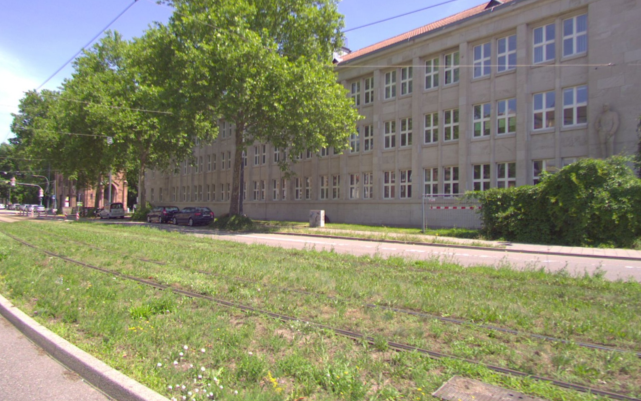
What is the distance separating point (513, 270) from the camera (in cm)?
953

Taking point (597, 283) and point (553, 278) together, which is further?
point (553, 278)

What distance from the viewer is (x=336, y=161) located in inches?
1334

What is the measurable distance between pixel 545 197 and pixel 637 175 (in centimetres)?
304

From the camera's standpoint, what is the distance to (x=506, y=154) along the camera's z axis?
24.4 m

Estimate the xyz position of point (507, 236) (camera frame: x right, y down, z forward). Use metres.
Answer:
(7.82, 1.44, 18.48)

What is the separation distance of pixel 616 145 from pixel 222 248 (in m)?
18.8

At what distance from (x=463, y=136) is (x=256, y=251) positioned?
18.0 metres

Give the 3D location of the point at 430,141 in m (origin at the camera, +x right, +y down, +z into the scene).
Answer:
(7.37, -3.92, 29.11)

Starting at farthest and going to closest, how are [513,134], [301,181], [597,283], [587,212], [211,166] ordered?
[211,166], [301,181], [513,134], [587,212], [597,283]

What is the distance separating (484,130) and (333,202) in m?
12.4

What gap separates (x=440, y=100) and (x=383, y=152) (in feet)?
17.3

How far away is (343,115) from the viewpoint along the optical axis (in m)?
25.6

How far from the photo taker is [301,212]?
36.2 m

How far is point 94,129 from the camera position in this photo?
37.2 metres

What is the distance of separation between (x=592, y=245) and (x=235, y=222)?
710 inches

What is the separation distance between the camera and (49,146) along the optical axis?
45.4 meters

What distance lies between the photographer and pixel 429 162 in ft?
91.5

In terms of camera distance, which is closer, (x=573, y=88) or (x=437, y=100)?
(x=573, y=88)

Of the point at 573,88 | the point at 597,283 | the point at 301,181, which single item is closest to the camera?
the point at 597,283

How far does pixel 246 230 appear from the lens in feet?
79.0

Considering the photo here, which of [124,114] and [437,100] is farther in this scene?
[124,114]

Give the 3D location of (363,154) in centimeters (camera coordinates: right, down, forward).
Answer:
(316, -338, 3182)
